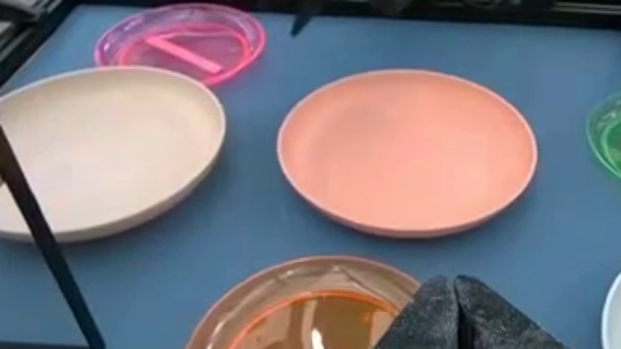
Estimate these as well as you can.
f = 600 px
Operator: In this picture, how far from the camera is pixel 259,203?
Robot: Approximately 45.1 centimeters.
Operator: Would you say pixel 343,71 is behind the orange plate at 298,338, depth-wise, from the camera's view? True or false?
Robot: True.
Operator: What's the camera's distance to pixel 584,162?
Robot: Approximately 46.1 centimeters.
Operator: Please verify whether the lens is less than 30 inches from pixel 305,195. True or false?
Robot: True.
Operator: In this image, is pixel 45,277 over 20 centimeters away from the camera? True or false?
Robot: True.
